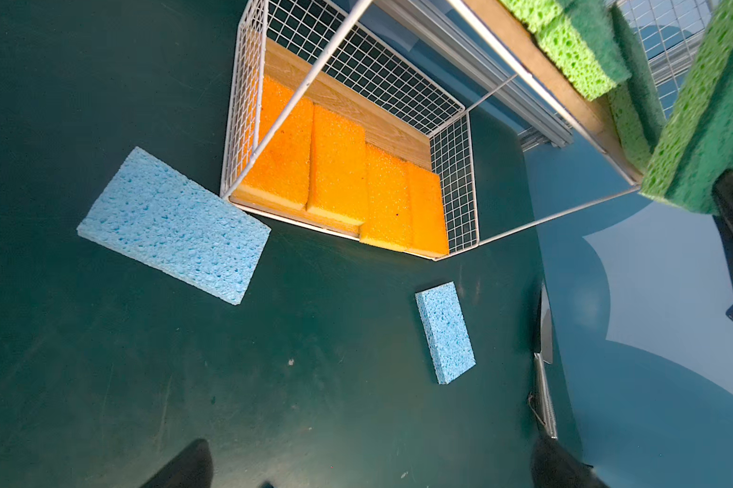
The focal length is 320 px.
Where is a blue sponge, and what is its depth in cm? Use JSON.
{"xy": [156, 218], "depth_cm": 24.3}
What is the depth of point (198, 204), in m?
0.263
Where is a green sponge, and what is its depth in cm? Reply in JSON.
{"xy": [728, 94], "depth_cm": 15.9}
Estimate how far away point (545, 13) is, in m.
0.143
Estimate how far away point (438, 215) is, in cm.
43.8
